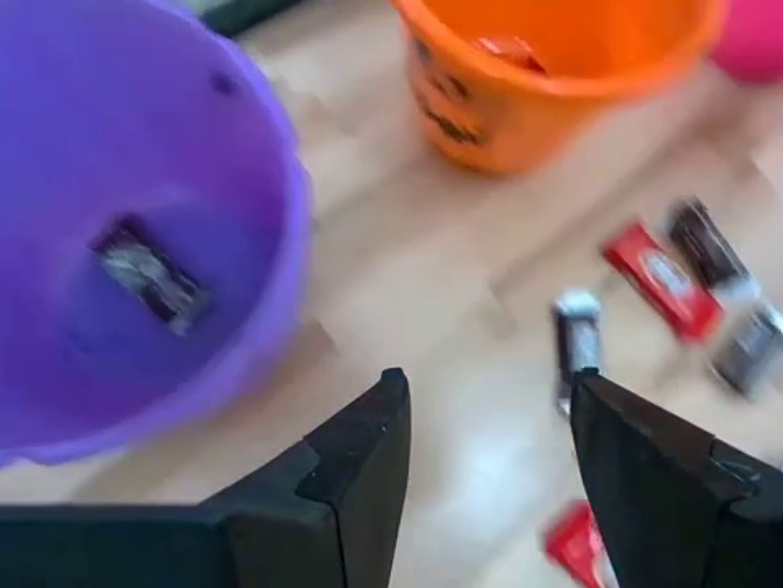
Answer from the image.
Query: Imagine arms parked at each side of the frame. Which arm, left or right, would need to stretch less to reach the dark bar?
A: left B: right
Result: A
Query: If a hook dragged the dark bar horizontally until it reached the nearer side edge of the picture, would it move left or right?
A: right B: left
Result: B
